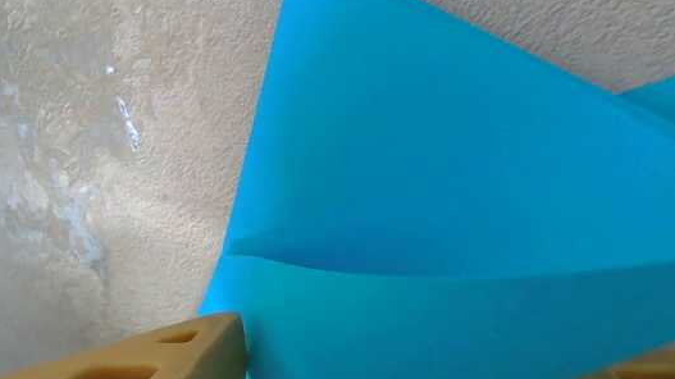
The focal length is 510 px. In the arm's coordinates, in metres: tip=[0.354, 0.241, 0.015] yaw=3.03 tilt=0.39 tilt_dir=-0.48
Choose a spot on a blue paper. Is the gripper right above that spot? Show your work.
Blue paper: pixel (468, 227)
Going straight down, the gripper lands at: (387, 335)
Offset right in the image ≈ 0.014 m
Offset up in the image ≈ 0.026 m
Image right, in the arm's axes = (cos(yaw), sin(yaw)) = (cos(3.03), sin(3.03)) = (-0.994, 0.111)
Image up, in the arm's axes = (-sin(yaw), cos(yaw)) = (-0.111, -0.994)
Move = offset right × image right + offset up × image up = 0.014 × (-0.994, 0.111) + 0.026 × (-0.111, -0.994) = (-0.017, -0.024) m
Goal = tip + move = (0.354, 0.241) + (-0.017, -0.024) = (0.337, 0.217) m
Distance to move = √((-0.017)² + (-0.024)²) = 0.029 m
Lined up (within 0.02 m)? 0.029 ≥ 0.02, so no
